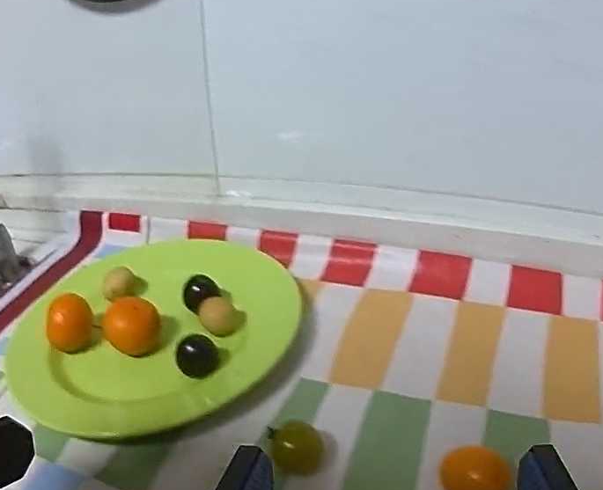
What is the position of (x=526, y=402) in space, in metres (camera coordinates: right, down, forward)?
(0.133, 0.093, 0.293)

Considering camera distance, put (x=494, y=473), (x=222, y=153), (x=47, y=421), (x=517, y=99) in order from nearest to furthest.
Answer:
1. (x=494, y=473)
2. (x=47, y=421)
3. (x=517, y=99)
4. (x=222, y=153)

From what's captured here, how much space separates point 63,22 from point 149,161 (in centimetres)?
16.8

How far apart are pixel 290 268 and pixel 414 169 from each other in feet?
0.422

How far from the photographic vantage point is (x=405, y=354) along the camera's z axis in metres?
0.343

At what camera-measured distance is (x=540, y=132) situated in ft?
1.199

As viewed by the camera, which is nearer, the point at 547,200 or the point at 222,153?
the point at 547,200

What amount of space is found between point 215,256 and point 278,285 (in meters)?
0.076

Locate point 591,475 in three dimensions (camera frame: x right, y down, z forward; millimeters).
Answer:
(152, 121, 239)

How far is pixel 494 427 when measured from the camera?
0.917 feet

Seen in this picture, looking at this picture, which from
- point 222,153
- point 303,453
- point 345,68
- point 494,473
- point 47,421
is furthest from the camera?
point 222,153

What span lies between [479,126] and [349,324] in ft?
0.572

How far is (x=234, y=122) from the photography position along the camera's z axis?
0.451 m

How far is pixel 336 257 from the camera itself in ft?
1.445

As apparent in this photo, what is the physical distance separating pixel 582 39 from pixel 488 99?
0.084 m

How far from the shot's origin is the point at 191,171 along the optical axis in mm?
490

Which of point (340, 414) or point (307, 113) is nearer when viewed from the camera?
point (340, 414)

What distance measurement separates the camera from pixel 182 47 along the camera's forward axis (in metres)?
0.434

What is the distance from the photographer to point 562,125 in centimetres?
35.7

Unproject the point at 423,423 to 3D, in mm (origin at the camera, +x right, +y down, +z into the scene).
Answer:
(68, 100, 288)

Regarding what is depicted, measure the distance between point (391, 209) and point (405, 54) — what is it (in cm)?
12.7

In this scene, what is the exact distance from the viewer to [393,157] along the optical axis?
41.7cm

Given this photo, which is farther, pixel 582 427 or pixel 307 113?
pixel 307 113
